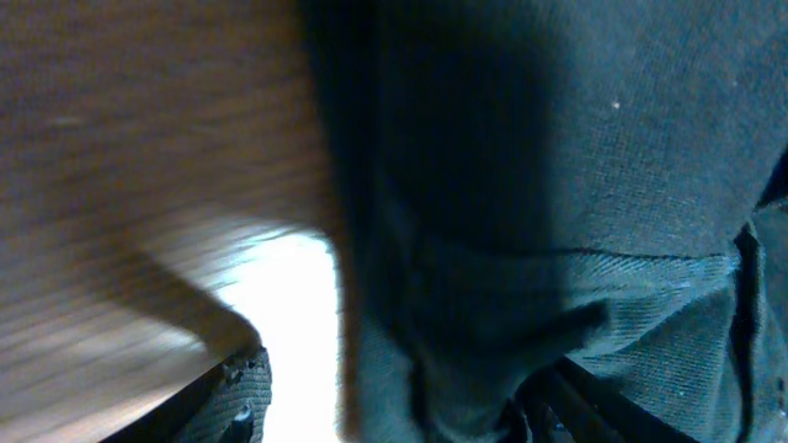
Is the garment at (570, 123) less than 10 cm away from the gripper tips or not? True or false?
True
